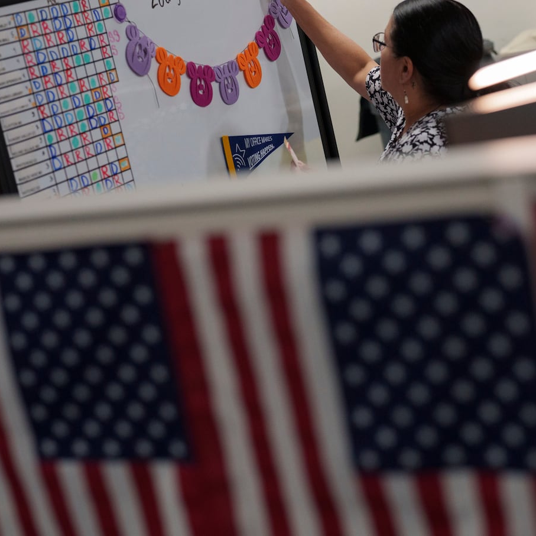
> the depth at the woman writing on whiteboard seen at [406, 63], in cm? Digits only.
321.8
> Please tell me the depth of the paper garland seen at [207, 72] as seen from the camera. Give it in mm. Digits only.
3097
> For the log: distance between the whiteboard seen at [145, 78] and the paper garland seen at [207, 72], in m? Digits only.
0.212
